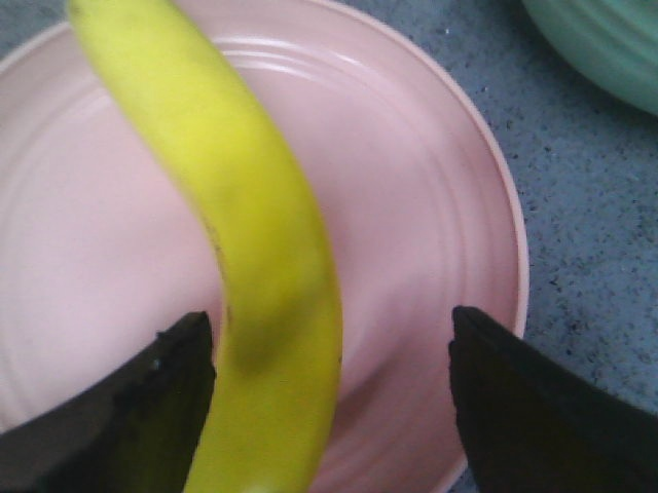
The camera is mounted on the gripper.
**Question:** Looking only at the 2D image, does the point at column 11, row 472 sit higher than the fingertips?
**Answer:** No.

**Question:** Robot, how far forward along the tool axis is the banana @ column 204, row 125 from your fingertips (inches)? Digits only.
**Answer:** 2.3

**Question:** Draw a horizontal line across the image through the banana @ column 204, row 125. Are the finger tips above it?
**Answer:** No.

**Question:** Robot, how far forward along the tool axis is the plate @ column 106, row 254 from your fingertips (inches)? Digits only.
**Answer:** 2.7

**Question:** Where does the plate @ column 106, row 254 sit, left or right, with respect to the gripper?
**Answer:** left

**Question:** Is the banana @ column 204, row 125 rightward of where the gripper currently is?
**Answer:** No.

